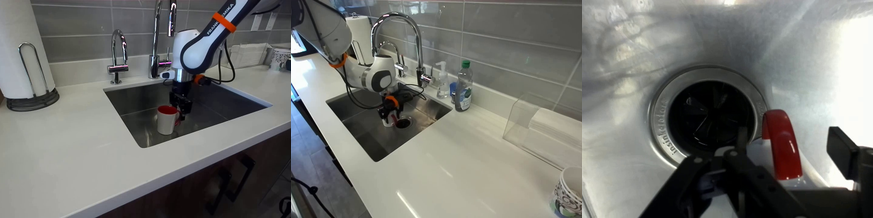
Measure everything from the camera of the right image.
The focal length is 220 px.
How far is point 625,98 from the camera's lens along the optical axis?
0.703ft

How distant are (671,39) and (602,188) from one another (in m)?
0.17

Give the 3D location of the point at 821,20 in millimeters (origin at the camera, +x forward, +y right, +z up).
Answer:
(188, 82, 78)

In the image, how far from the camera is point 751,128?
22.2 cm

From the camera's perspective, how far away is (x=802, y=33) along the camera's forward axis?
0.19 metres

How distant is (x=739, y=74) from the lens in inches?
8.14

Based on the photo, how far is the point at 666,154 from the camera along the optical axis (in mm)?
233

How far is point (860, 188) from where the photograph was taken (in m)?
0.08

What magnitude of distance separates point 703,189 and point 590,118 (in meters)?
0.16

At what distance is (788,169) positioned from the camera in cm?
13.1

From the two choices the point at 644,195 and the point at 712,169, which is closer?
the point at 712,169

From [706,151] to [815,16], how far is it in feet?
0.55

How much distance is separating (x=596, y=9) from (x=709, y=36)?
90mm

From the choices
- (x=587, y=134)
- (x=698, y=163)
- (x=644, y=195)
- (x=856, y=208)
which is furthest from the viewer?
(x=644, y=195)

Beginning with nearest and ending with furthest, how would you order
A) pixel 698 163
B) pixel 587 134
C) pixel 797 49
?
1. pixel 698 163
2. pixel 797 49
3. pixel 587 134

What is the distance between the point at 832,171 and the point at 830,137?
10.7 cm

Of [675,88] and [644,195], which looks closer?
[675,88]

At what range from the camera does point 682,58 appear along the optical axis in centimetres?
20.2

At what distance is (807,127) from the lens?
223 mm

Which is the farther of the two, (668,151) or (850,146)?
(668,151)

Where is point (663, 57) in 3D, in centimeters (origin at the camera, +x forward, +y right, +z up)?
(20.2, -5.6, 4.5)

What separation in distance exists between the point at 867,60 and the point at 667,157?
0.718 ft

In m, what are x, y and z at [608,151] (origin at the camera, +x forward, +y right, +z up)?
(0.233, -0.117, -0.043)
